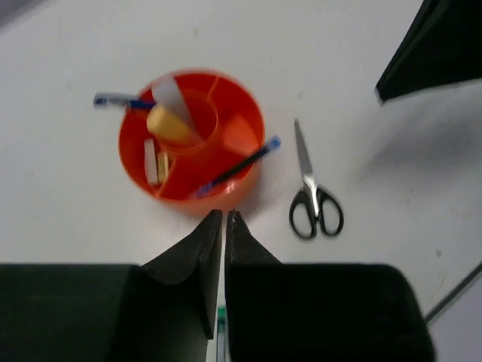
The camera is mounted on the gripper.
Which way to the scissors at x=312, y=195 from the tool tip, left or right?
Right.
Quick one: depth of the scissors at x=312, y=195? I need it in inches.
Approximately 14.3 inches.
